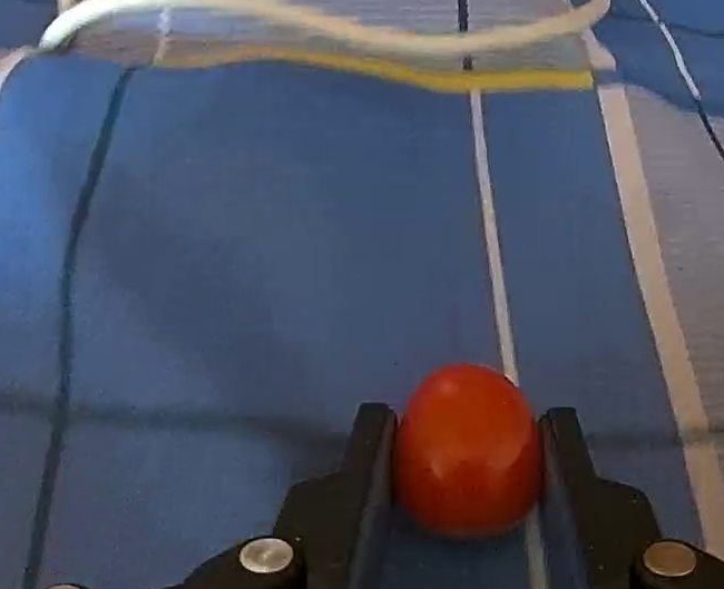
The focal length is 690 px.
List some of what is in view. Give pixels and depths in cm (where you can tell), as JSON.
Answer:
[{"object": "white power cord", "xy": [324, 21]}, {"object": "blue plaid bedspread", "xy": [270, 251], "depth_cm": 14.8}]

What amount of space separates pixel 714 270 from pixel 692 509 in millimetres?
64

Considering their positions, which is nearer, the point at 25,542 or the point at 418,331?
the point at 25,542

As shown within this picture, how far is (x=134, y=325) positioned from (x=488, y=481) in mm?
77

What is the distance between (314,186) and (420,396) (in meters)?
0.06

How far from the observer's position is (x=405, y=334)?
14.2 cm

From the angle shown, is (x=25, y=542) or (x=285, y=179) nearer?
(x=25, y=542)

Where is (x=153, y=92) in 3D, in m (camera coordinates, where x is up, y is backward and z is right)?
(0.048, -0.159, -0.053)

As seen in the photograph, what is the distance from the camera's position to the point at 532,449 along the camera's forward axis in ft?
0.36

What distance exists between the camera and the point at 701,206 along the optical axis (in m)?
0.17

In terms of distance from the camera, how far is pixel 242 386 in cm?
13.2

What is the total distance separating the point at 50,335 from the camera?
0.443ft

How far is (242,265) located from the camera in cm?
14.5

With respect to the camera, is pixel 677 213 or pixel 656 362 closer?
pixel 656 362

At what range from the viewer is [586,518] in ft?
0.28

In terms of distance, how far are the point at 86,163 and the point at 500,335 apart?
0.10m

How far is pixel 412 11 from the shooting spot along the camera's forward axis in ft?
0.63

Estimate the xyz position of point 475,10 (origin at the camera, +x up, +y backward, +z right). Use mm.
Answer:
(87, -195, 33)
